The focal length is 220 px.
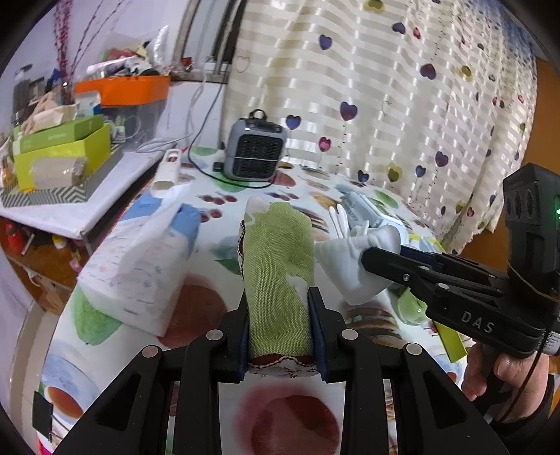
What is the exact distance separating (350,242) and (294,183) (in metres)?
0.37

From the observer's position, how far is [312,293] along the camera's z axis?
0.10 metres

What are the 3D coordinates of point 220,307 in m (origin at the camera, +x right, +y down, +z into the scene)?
(-0.063, 0.074, 0.217)

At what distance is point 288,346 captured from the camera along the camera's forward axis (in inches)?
3.15

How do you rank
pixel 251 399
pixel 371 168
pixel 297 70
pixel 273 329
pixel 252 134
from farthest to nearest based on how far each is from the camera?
1. pixel 371 168
2. pixel 297 70
3. pixel 252 134
4. pixel 251 399
5. pixel 273 329

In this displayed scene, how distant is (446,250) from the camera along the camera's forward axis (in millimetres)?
920

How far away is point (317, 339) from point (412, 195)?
2.675 ft

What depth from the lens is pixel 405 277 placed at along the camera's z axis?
0.12 m

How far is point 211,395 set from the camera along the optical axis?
0.160 feet

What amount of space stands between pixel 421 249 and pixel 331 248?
0.988 feet

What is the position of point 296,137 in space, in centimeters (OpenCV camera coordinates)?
(5.0, -29.6, 58.5)

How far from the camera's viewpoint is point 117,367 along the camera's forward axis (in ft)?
0.42

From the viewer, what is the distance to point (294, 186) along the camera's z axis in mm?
497

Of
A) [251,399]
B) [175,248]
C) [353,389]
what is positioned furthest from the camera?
[175,248]

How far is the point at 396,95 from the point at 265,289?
0.73 m

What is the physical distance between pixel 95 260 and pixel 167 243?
7.4 cm

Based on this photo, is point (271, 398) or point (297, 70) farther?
point (297, 70)

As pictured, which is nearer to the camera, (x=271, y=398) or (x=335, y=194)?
(x=271, y=398)

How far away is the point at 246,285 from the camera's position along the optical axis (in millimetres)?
100

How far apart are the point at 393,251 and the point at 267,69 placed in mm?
544

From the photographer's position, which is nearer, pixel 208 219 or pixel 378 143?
pixel 208 219

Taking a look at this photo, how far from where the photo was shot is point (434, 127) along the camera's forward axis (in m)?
0.53

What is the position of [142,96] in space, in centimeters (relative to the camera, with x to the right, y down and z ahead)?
(-34.0, -35.1, 36.8)
